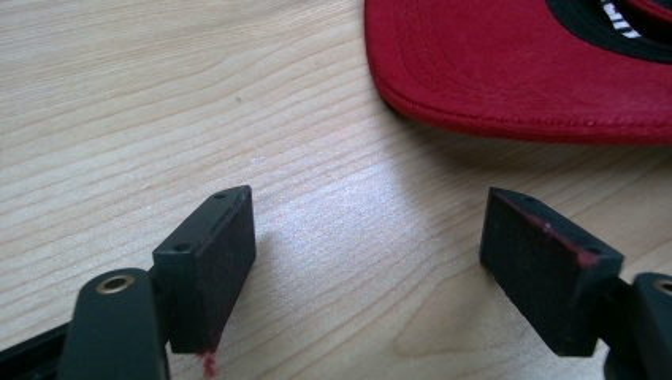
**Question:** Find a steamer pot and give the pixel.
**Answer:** I can't spot any steamer pot.

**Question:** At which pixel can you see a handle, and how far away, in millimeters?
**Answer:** I don't see a handle.

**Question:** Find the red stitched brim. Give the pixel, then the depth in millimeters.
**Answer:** (515, 72), 133 mm

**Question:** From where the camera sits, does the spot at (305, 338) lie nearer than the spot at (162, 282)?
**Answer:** No

